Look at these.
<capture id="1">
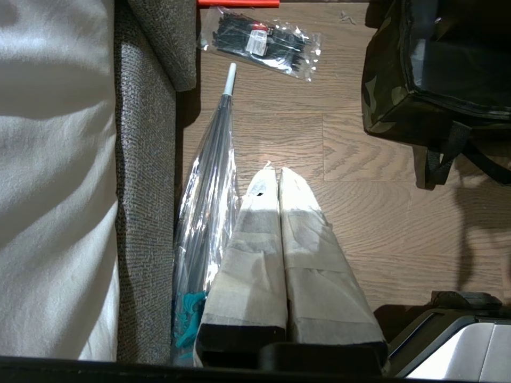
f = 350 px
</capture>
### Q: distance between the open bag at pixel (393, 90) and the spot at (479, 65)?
5.1 inches.

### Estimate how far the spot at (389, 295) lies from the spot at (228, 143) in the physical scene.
16.0 inches.

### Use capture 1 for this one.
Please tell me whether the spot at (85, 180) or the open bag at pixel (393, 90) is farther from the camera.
The open bag at pixel (393, 90).

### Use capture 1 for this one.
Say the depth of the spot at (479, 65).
21.1 inches.

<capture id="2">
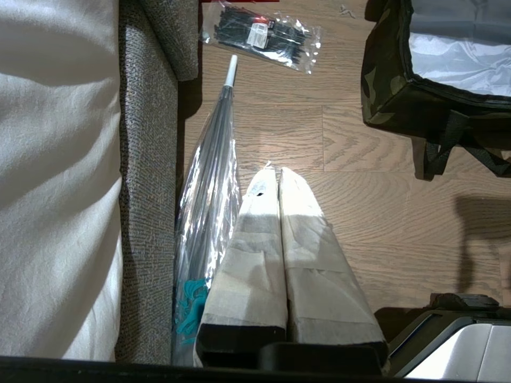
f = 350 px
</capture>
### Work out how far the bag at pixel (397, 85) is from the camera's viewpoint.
21.6 inches.

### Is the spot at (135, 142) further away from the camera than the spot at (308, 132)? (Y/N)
N.

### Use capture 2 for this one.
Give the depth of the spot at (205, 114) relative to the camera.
26.6 inches.

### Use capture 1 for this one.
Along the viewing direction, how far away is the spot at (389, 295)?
24.9 inches.

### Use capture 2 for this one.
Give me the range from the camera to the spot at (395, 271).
25.2 inches.

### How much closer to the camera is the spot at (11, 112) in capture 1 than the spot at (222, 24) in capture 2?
20.7 inches.

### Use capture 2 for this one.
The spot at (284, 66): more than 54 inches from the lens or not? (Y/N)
N.

